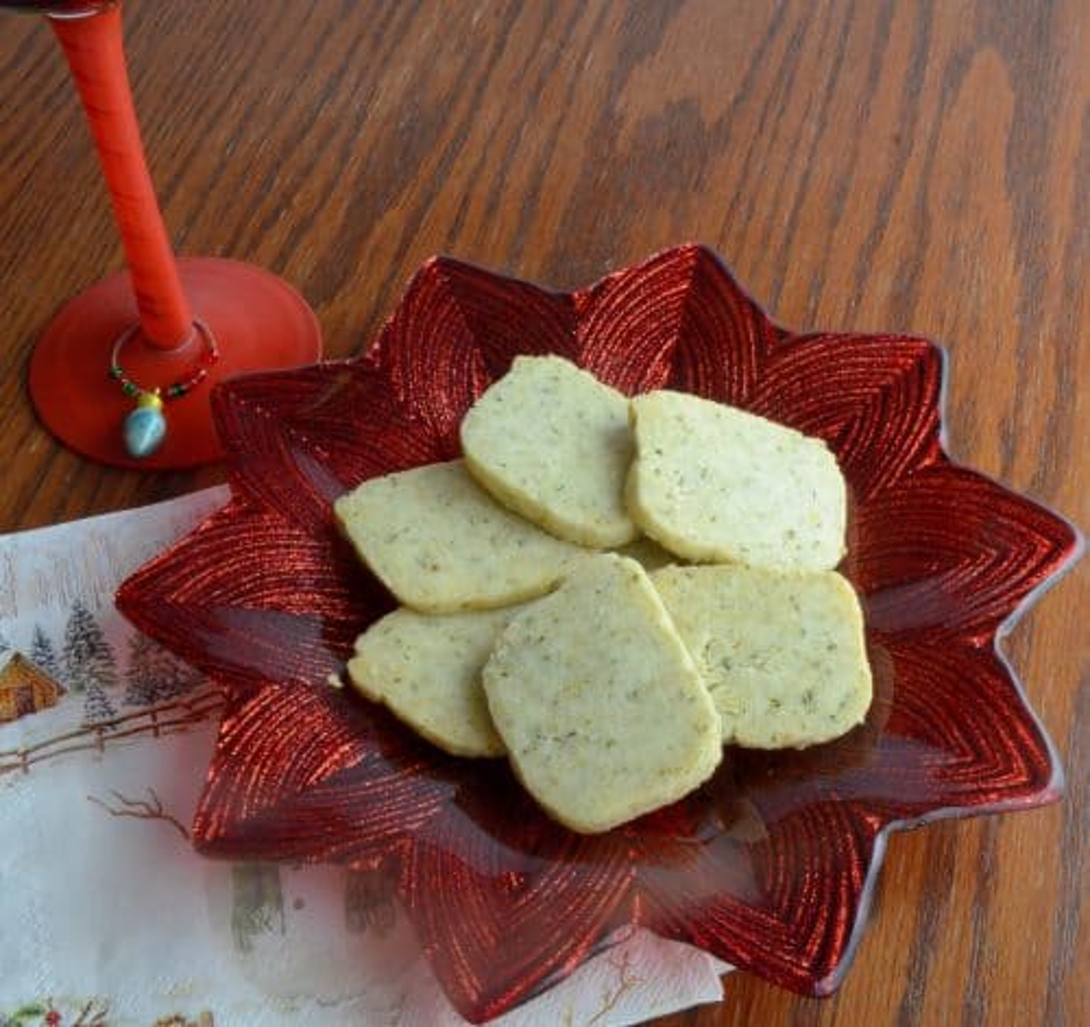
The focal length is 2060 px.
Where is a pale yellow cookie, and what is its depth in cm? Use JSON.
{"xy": [602, 701], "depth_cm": 40.9}
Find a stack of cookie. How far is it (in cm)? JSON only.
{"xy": [611, 594], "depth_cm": 41.9}
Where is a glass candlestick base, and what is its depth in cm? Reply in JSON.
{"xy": [112, 310], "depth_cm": 51.6}
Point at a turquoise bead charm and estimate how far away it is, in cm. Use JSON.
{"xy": [144, 426], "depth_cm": 48.4}
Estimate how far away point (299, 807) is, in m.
0.410
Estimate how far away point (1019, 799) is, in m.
0.409
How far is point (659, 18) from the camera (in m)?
0.603
